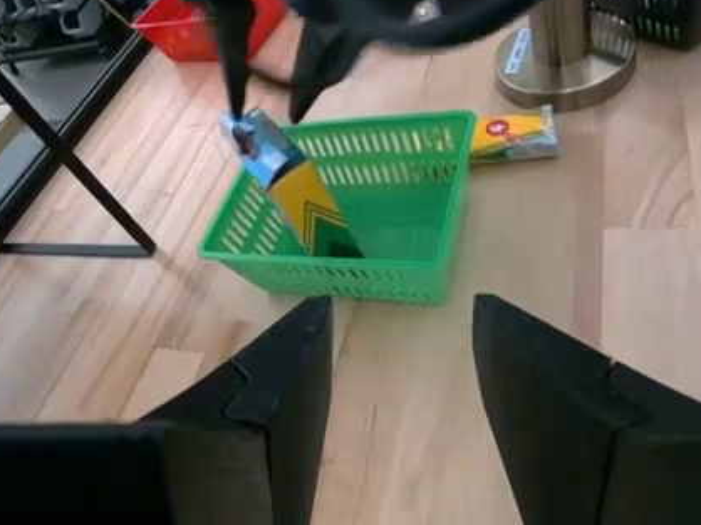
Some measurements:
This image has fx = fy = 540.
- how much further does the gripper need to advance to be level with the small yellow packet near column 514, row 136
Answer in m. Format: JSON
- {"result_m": 0.256}
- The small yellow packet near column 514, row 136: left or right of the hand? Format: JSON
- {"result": "right"}
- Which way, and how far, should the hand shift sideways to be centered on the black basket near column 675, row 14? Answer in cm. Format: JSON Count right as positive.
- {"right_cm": 19.9}
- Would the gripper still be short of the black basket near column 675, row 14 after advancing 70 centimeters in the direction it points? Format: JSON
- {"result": false}
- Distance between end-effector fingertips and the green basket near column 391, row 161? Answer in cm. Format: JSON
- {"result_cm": 26.3}
